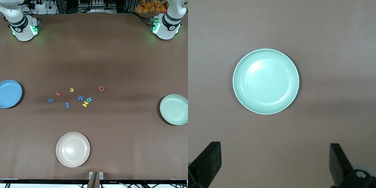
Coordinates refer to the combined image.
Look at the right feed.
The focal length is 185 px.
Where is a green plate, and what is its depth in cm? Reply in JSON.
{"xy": [266, 81], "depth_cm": 57.5}
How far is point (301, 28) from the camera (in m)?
0.571
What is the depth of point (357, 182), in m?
0.098
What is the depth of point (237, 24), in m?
0.558
